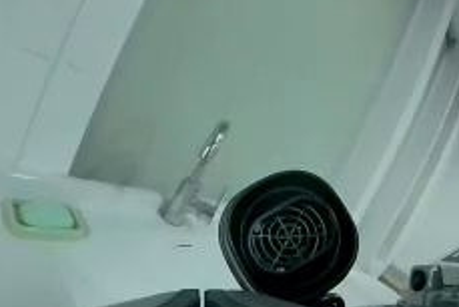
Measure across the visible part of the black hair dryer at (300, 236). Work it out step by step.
True size ≈ 7.3 cm
Endpoints: (220, 217), (358, 251)
Size in the image = √((358 − 220)² + (251 − 217)²) = 142 px
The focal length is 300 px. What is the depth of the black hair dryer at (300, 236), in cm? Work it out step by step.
Depth = focal length × true size / size in the image = 300 × 7.3 / 142 = 15.4 cm
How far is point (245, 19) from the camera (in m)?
0.824
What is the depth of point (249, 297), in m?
0.099
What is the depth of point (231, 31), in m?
0.810
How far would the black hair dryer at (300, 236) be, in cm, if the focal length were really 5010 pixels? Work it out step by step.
Depth = focal length × true size / size in the image = 5010 × 7.3 / 142 = 257.6 cm
